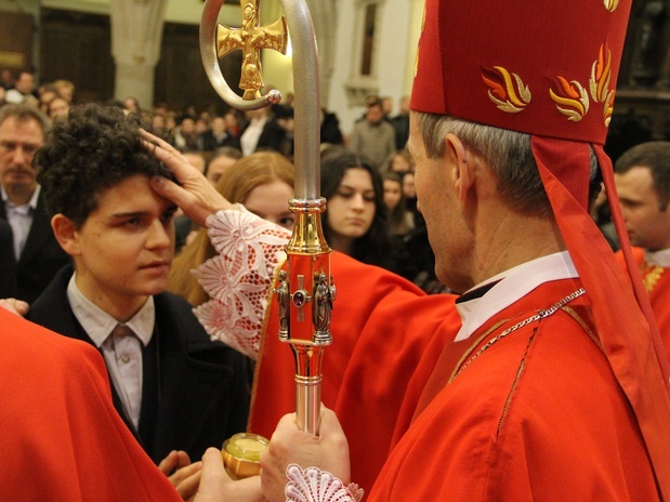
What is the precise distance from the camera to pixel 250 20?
1.54 meters

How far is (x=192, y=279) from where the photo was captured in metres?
3.02

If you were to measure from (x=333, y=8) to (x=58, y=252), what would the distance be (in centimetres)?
1183

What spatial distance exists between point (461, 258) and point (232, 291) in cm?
87

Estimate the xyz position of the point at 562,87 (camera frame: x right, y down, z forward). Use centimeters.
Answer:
(37, -27, 140)

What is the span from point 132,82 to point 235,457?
49.8ft

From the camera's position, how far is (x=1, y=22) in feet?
61.8

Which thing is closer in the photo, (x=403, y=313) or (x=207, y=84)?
(x=403, y=313)

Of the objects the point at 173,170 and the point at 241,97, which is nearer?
the point at 241,97

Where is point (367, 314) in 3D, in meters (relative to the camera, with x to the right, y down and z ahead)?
(0.08, 0.16, 2.12)

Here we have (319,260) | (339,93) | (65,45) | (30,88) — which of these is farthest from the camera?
(65,45)

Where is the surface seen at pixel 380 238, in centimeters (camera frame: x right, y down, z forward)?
(22, -6, 419)

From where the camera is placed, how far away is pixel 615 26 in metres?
1.46

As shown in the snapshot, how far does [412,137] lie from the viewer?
60.8 inches

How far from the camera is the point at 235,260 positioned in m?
2.24

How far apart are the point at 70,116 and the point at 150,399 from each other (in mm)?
743

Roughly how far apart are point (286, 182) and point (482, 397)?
6.91 feet

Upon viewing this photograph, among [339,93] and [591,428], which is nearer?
[591,428]

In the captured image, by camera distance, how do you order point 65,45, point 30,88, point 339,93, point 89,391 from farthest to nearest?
point 65,45
point 339,93
point 30,88
point 89,391

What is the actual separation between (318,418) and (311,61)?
63 centimetres

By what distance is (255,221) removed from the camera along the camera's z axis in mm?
2265

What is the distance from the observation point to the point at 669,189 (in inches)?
145

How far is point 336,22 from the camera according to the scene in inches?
578
